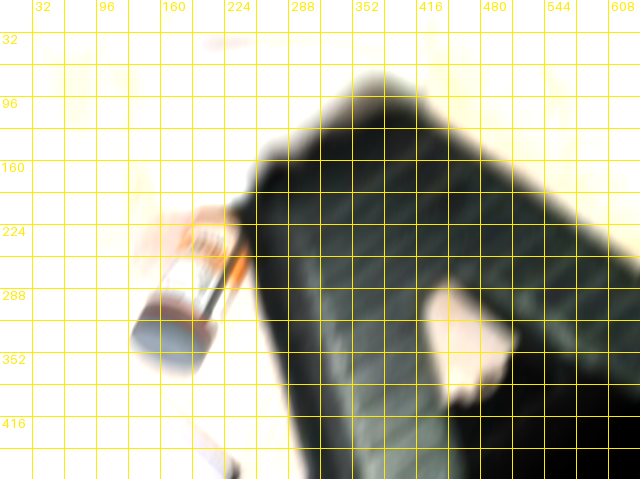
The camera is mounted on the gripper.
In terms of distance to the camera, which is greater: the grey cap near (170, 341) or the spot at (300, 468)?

the spot at (300, 468)

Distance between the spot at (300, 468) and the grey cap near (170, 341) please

41.7cm

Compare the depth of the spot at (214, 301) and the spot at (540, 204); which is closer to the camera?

the spot at (540, 204)

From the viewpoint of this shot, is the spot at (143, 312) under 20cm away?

no

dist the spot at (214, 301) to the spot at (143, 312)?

4.7cm

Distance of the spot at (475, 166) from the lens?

5.8cm

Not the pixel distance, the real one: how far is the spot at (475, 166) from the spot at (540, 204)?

0.7cm

